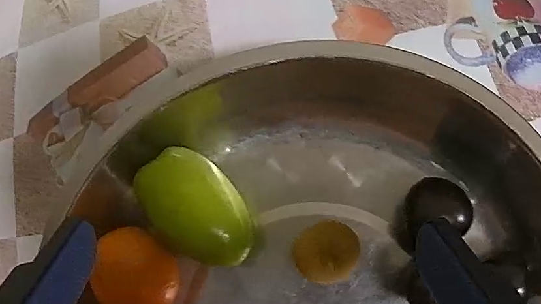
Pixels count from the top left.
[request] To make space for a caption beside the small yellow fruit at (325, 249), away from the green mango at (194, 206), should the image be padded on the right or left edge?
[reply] right
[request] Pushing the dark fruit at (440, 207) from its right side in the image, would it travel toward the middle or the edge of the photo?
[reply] the middle
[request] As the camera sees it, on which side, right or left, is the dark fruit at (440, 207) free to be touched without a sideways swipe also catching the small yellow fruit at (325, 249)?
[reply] right
